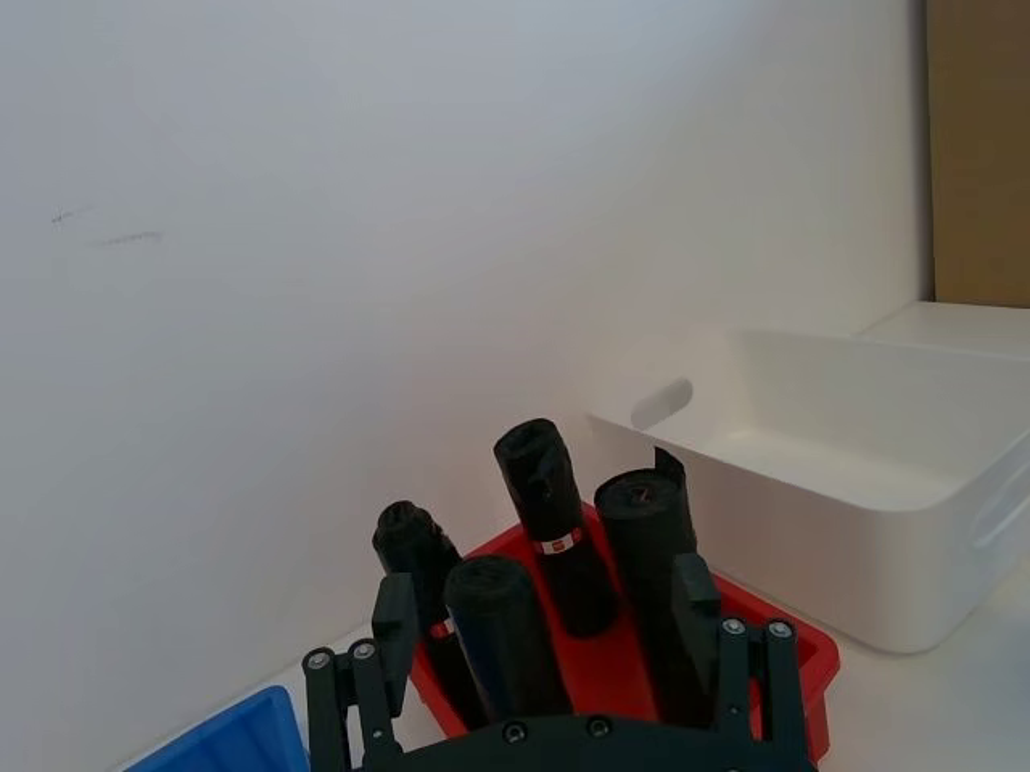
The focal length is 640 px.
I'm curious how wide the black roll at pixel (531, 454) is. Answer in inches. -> roughly 1.5 inches
